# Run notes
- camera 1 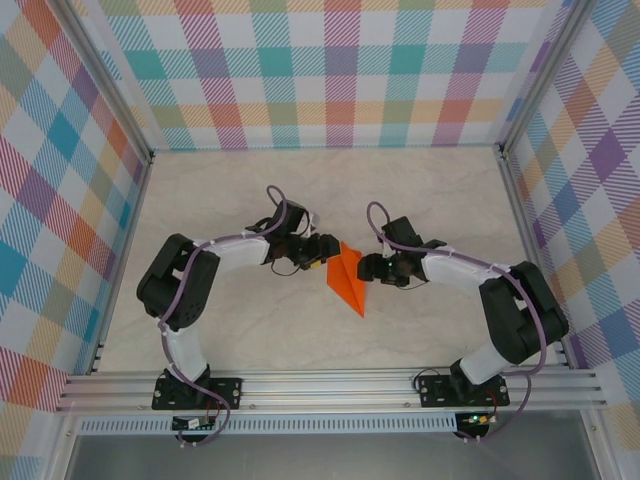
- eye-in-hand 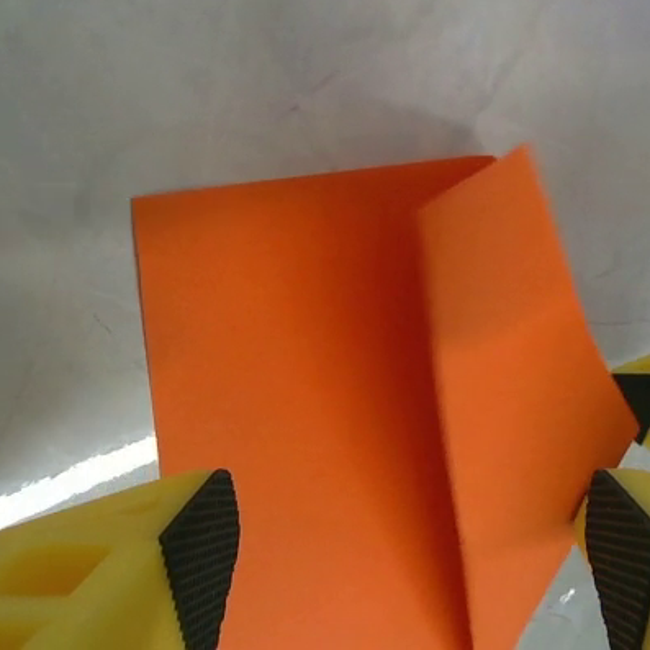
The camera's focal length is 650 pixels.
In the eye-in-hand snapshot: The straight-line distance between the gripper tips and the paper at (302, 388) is 5.1 centimetres.
